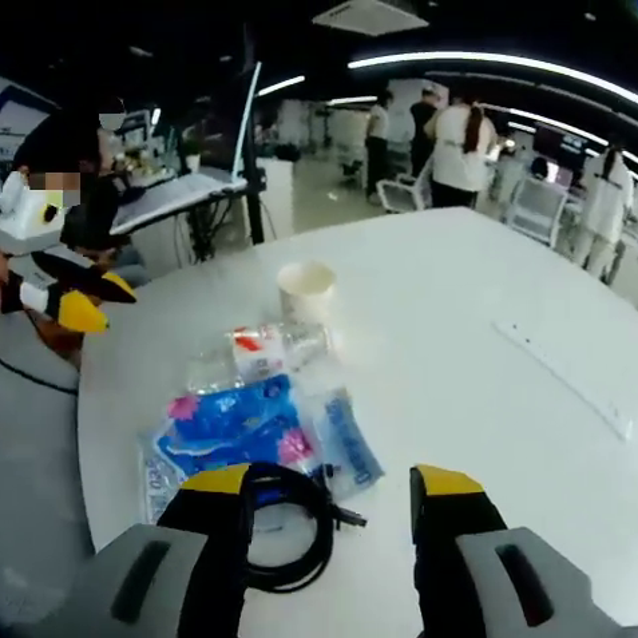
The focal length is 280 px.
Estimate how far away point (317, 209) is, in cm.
297.9
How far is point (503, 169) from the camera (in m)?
2.705
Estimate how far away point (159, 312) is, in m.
0.403
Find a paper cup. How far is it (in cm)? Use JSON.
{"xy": [305, 284], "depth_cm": 34.1}
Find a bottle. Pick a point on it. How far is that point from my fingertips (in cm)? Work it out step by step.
Where the fingertips would meet: pixel (348, 447), depth ~ 12.8 cm
Bottle: pixel (249, 355), depth ~ 26.8 cm
Forward = object depth - fingertip depth = 26.8 - 12.8 = 14.0 cm
Right of the fingertips ~ -8.5 cm
Down from the fingertips ~ -3.3 cm
Straight-line distance = sqrt(forward**2 + right**2 + down**2) = sqrt(14.0**2 + (-8.5)**2 + (-3.3)**2) = 16.7 cm
